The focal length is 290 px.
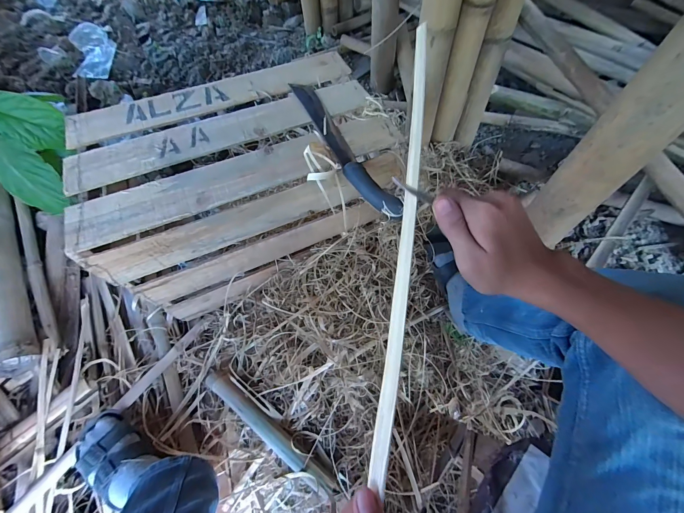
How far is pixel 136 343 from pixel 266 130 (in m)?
0.61

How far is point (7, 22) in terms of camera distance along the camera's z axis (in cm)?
136.2

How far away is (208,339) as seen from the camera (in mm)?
745

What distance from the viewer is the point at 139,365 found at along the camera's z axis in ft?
2.29

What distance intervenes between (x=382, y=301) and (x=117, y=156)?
0.60 meters

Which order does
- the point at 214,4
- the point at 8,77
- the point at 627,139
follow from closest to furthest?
the point at 627,139, the point at 8,77, the point at 214,4

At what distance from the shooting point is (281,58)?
126.4 cm

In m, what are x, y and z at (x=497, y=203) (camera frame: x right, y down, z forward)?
(0.128, -0.043, 0.240)

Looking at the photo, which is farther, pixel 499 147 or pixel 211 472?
pixel 499 147

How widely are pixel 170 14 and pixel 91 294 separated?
1.48m

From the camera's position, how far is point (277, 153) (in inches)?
21.03

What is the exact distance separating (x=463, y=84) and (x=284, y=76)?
1.574ft

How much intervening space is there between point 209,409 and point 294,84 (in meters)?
0.74

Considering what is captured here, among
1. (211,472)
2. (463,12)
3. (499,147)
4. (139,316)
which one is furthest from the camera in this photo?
(499,147)

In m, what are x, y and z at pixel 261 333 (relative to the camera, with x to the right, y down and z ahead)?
(-0.197, 0.188, 0.709)

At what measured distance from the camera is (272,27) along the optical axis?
139.2cm

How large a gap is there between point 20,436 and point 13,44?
165.5 cm

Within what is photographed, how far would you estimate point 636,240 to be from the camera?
32.18 inches

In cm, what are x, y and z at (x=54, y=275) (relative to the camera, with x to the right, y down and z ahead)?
(-77.6, 5.1, 78.6)

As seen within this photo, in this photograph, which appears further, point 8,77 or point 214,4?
point 214,4

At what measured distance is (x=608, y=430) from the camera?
283mm

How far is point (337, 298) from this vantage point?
67.6 centimetres

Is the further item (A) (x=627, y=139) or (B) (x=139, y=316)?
(B) (x=139, y=316)
